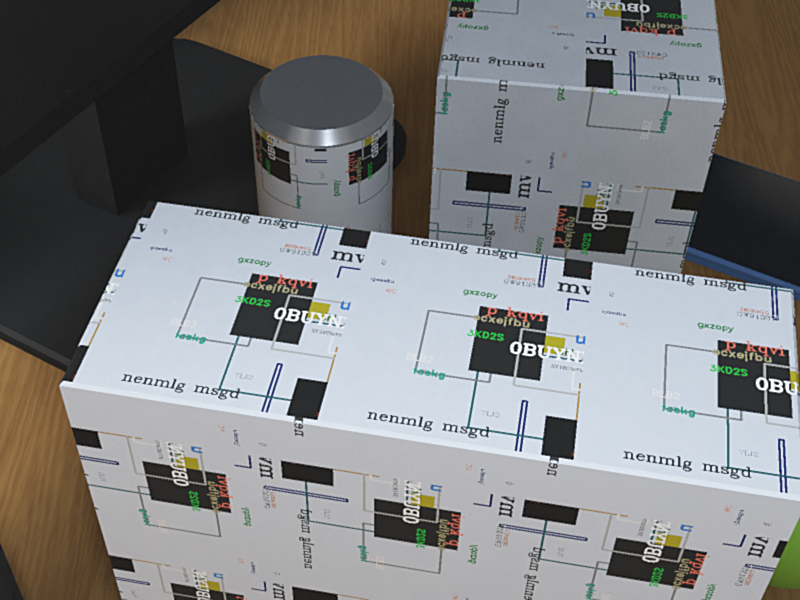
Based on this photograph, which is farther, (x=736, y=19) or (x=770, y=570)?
(x=736, y=19)

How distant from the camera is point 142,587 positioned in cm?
31.3

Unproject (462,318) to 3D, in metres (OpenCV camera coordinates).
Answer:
(0.014, 0.004, 0.269)

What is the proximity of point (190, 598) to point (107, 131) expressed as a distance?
0.29 meters

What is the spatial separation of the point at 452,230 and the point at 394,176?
19.2 cm

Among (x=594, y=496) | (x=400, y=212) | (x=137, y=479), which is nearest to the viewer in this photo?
(x=594, y=496)

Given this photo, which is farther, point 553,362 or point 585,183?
point 585,183

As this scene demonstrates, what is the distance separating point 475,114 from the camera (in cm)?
38.9

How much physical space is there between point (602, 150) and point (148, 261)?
173 millimetres

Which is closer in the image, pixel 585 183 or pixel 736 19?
pixel 585 183

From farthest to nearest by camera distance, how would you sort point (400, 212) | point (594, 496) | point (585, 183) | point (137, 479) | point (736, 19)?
1. point (736, 19)
2. point (400, 212)
3. point (585, 183)
4. point (137, 479)
5. point (594, 496)

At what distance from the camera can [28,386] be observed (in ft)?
1.69

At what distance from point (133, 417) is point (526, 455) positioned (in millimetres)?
84

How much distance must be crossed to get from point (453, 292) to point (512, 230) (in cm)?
15.3

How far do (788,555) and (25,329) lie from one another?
12.79 inches

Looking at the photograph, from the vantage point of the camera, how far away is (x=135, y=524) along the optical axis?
0.953 feet

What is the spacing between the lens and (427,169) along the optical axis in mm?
618

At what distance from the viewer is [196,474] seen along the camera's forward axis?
0.885 feet

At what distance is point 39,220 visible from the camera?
0.57 meters

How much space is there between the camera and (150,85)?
0.56 m

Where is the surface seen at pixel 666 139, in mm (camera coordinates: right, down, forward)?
(86, -52, 387)

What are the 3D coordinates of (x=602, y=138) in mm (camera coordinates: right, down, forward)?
(65, -52, 390)

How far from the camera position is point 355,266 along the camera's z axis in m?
0.28
